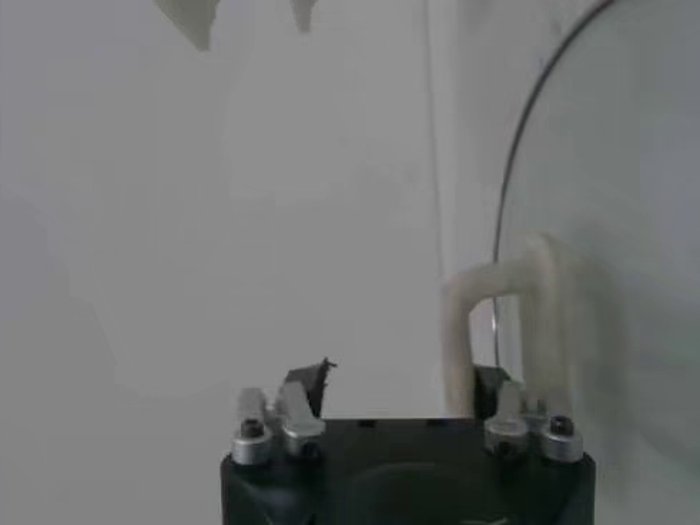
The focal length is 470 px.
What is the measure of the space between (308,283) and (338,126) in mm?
180

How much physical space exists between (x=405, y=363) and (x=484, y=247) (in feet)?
0.727

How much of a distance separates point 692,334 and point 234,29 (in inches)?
20.67

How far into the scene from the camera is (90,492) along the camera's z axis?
53.8cm

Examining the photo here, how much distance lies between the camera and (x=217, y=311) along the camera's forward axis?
0.535 meters

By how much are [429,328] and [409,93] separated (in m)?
0.271

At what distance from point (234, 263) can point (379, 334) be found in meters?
0.184

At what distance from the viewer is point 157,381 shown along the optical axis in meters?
0.535

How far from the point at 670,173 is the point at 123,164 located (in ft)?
1.702

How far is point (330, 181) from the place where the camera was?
534 millimetres

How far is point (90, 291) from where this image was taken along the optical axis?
1.729ft

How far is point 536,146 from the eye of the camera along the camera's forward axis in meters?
0.259

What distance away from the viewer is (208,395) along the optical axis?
53.9 cm

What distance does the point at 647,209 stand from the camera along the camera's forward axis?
0.167 meters

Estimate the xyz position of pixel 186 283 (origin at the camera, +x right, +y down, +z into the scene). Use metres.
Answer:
(-0.183, 0.023, 0.532)

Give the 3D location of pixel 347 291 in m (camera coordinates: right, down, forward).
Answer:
(-0.003, 0.034, 0.540)

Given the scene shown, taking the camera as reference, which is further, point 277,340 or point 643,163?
point 277,340

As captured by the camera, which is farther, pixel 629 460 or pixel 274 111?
pixel 274 111

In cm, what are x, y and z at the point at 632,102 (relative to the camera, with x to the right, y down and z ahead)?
(10.7, -6.1, 17.3)

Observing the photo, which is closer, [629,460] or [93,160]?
[629,460]

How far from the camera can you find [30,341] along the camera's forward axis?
0.526 m
